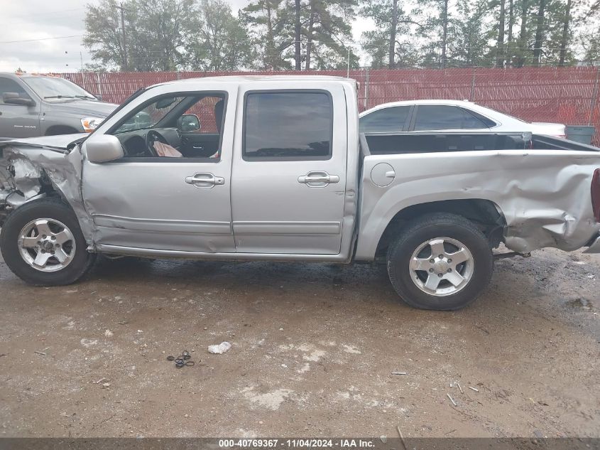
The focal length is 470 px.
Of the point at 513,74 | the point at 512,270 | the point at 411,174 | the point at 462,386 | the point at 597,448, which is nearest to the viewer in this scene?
the point at 597,448

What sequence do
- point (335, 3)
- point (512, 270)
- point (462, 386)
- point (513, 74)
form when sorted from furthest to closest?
1. point (335, 3)
2. point (513, 74)
3. point (512, 270)
4. point (462, 386)

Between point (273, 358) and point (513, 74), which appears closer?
point (273, 358)

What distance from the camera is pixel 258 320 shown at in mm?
3680

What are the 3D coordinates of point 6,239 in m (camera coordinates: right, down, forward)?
(-2.56, 0.12, 4.11)

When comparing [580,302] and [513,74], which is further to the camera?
[513,74]

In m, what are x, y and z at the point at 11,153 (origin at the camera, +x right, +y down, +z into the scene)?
(-2.56, -0.63, 4.18)

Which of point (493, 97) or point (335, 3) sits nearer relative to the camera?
point (493, 97)

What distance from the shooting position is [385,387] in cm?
286

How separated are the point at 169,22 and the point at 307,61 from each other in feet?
45.6

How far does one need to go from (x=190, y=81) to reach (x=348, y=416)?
289 cm

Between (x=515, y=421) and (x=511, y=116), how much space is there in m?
6.10

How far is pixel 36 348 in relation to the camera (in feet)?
10.7

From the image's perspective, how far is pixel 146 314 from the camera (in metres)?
3.77

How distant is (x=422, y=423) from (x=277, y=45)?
94.3 ft

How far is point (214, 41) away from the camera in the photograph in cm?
3419

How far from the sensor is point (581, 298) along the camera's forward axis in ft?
13.7

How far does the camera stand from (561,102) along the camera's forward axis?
14.4m

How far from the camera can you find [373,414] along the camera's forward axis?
8.55 ft

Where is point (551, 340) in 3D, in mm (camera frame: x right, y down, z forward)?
(1836, 840, 3439)

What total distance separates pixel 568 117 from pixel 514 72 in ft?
7.14

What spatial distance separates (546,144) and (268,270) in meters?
2.92

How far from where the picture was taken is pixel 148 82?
15.8 metres
